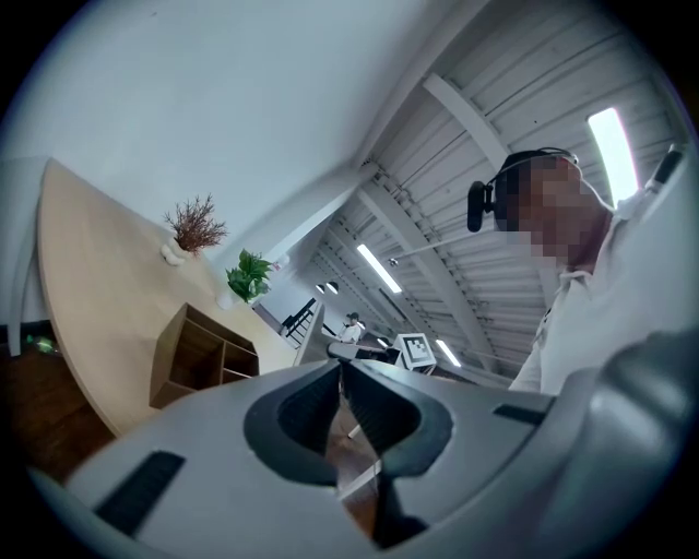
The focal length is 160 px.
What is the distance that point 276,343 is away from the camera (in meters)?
0.847

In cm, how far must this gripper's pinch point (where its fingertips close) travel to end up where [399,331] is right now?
490.7

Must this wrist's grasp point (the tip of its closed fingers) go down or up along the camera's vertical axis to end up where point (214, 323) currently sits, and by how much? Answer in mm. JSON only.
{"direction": "down", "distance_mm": 42}

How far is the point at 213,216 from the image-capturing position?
2.709ft

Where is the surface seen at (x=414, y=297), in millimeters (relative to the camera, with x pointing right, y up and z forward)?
(1646, -469, 4014)

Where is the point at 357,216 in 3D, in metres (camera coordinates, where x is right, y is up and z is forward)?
(0.163, 1.288, 3.261)

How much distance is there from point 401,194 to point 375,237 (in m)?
1.299

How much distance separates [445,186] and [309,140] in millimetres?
1539

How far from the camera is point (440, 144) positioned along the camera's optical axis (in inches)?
50.18

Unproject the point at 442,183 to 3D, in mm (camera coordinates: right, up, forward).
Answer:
(1077, 1105, 1604)

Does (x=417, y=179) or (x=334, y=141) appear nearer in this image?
(x=334, y=141)

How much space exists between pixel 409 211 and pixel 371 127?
1298 mm

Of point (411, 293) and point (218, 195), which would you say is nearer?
point (218, 195)

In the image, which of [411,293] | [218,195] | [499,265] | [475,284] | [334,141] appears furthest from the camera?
[411,293]

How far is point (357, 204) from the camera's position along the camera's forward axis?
296.0 cm

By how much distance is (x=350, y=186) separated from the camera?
1851mm

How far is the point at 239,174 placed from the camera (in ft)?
2.399

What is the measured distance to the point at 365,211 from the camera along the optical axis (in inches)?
116.47

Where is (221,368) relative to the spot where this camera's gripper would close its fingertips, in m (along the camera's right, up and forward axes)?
(-0.234, -0.105, 0.116)

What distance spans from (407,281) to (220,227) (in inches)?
144.90

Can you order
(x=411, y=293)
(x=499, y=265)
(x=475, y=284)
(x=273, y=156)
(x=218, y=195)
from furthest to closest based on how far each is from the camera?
(x=411, y=293), (x=475, y=284), (x=499, y=265), (x=273, y=156), (x=218, y=195)

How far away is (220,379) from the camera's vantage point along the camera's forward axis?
0.211m

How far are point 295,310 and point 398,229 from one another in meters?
3.269

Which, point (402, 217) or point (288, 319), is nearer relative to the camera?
point (402, 217)

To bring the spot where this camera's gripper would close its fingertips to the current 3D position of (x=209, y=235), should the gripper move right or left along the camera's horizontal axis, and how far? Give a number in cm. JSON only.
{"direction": "left", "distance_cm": 55.4}

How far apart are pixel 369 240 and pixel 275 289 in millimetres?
2667

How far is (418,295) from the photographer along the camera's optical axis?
150.11 inches
